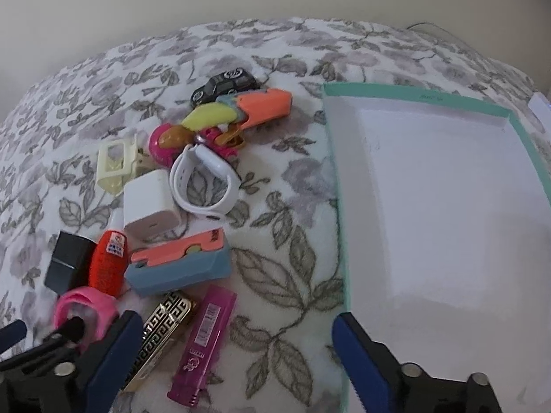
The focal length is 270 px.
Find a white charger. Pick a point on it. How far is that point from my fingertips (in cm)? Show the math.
Where the fingertips would meet: at (237, 313), depth ≈ 12.9 cm
White charger: at (149, 205), depth ≈ 18.9 cm
Forward = object depth - fingertip depth = 18.9 - 12.9 = 6.0 cm
Right of the fingertips ≈ -6.4 cm
Down from the fingertips ≈ -6.0 cm
Distance = sqrt(forward^2 + right^2 + down^2) = sqrt(6.0^2 + (-6.4)^2 + (-6.0)^2) = 10.6 cm
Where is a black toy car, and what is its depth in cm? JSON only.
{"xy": [225, 85], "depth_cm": 23.9}
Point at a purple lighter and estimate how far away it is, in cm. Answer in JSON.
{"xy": [204, 346], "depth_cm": 15.4}
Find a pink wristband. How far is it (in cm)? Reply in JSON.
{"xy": [84, 303], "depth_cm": 15.9}
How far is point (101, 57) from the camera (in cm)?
44.8
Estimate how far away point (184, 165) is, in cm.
20.7
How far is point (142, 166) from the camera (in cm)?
23.2
